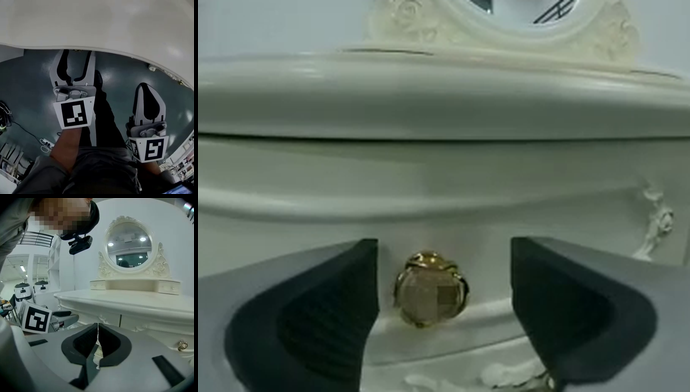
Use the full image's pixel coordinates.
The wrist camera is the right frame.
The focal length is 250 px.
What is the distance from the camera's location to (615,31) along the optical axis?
1.521 feet

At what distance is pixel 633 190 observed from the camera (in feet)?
0.43

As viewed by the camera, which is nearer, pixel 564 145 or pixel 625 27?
pixel 564 145

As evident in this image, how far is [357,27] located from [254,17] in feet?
0.90

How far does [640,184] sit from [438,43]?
0.46m

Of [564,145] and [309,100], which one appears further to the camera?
[564,145]

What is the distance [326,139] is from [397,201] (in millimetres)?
41

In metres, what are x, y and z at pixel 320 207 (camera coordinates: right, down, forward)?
(-0.054, 0.007, 0.109)

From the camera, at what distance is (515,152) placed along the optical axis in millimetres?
115

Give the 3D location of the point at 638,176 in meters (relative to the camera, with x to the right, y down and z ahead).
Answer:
(0.114, -0.006, 0.130)

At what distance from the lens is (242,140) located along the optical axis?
97 millimetres

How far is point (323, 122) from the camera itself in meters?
0.10

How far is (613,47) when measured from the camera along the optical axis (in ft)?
1.55

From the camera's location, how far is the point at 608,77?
0.11 metres

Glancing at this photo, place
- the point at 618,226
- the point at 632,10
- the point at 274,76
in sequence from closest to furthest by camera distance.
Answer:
the point at 274,76
the point at 618,226
the point at 632,10

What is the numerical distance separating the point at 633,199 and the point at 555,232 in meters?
0.06

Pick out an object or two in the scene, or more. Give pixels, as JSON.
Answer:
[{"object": "knob", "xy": [431, 288]}]

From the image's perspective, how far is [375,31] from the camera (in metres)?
0.43
